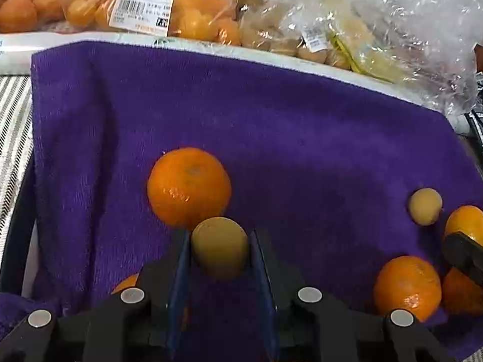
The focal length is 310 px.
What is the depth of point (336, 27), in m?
0.246
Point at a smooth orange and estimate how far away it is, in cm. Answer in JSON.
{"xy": [189, 189], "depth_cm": 13.7}
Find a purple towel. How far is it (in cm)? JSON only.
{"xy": [325, 162], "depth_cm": 20.8}
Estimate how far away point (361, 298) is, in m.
0.150
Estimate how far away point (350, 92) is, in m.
0.223
